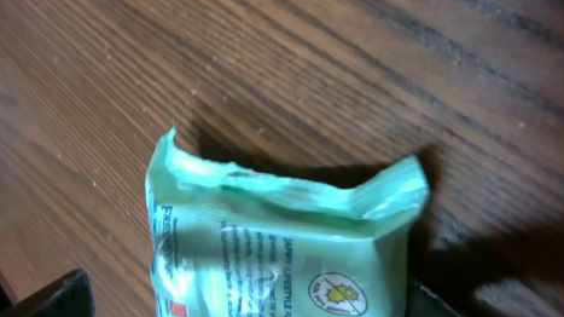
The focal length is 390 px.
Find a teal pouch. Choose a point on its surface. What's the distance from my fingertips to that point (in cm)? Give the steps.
Where the fingertips would meet: at (245, 292), depth ~ 9.5 cm
Teal pouch: at (278, 269), depth ~ 9.1 cm
Ahead = object depth - fingertip depth = 9.1 - 9.5 = -0.4 cm
Right of the fingertips ~ 0.8 cm
Down from the fingertips ~ -0.7 cm
Distance = sqrt(ahead**2 + right**2 + down**2) = sqrt((-0.4)**2 + 0.8**2 + (-0.7)**2) = 1.1 cm
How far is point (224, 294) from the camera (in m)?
0.098
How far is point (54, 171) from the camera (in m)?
0.207
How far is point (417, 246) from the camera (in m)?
0.091
